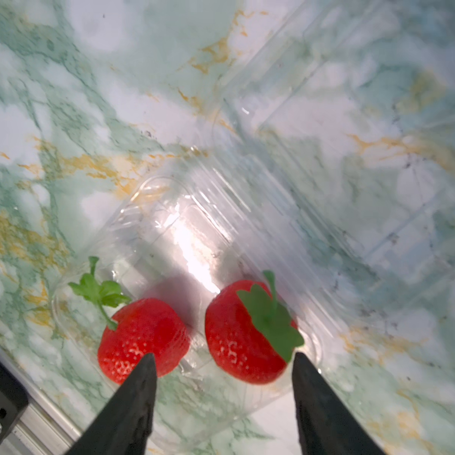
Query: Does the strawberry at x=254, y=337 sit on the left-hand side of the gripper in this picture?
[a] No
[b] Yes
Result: [a]
